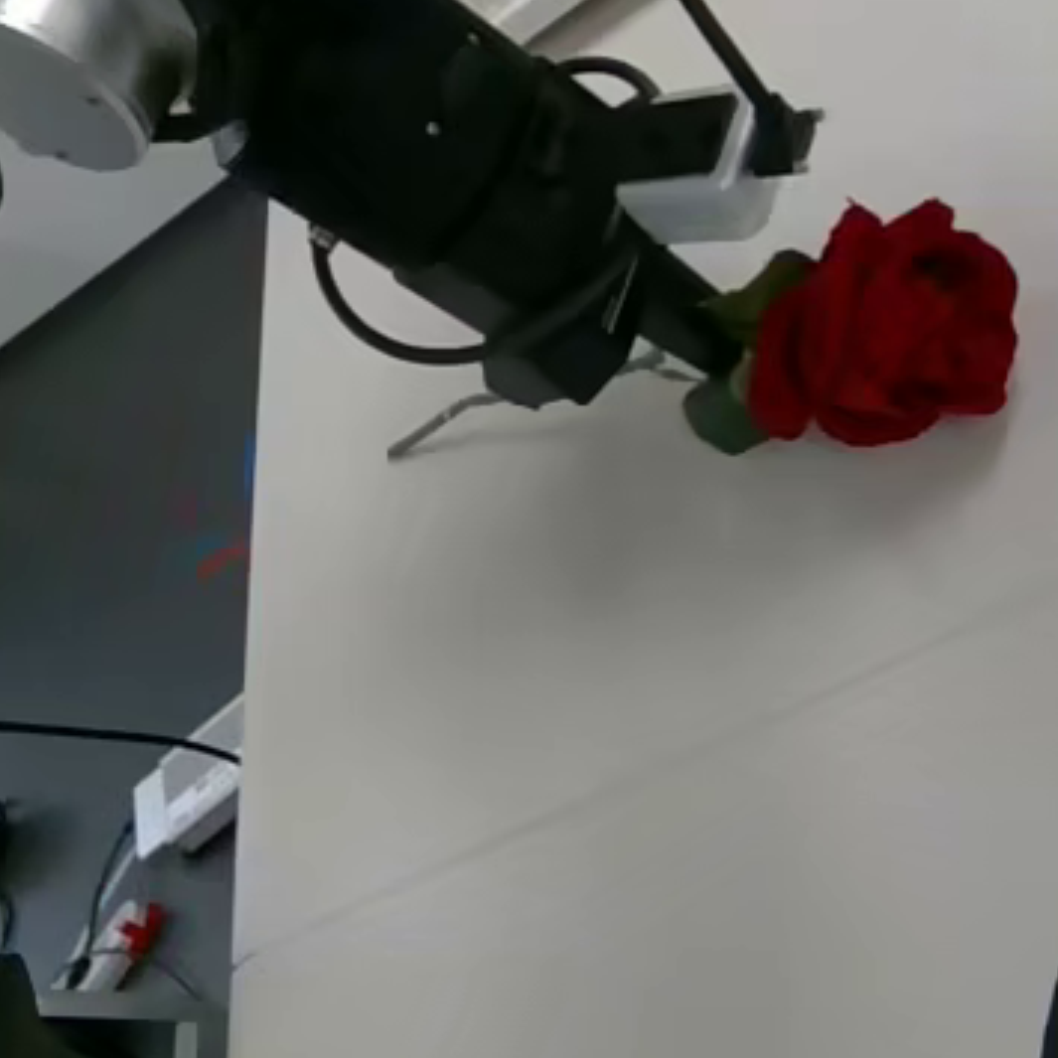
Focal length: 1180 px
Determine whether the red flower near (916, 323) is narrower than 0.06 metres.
no
